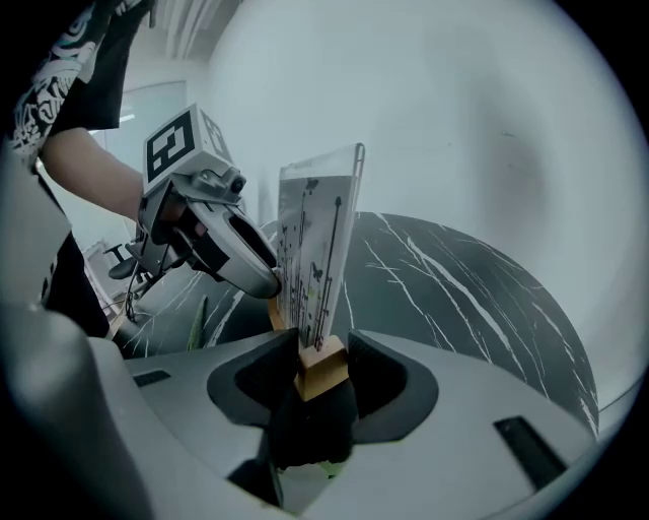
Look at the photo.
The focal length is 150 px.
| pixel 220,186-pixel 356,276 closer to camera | Pixel 220,186. |
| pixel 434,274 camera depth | 21.5cm. |
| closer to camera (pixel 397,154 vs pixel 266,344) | Pixel 266,344. |
